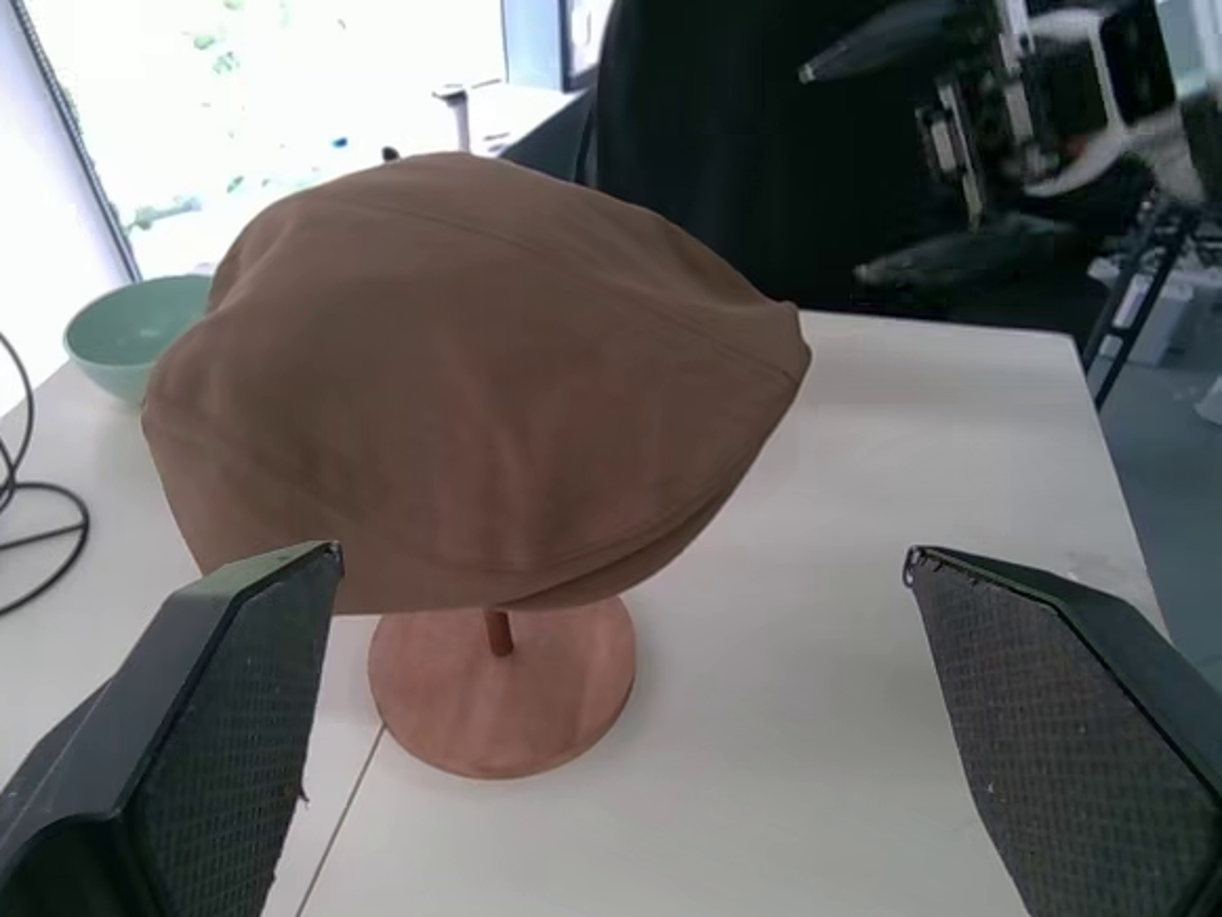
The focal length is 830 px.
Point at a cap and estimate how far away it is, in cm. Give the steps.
Pixel: (476, 377)
Edge pixels: (200, 321), (738, 481)
Size in pixels = √((738 − 200)² + (481 − 321)²) = 561 px
Physical size ≈ 17.2 cm
Depth = focal length × physical size / size in pixels = 830 × 17.2 / 561 = 25.4 cm
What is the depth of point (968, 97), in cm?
30.5
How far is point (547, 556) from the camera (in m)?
0.245
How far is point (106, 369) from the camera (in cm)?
56.6
